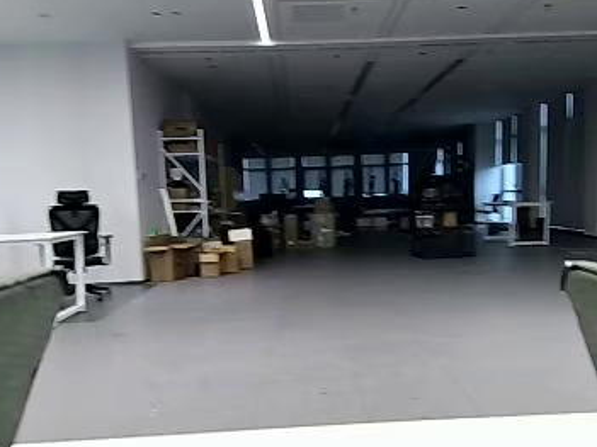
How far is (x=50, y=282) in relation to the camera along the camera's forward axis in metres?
0.093

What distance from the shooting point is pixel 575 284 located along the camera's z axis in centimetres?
8.3

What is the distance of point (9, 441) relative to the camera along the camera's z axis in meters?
0.081

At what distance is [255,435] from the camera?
519 millimetres
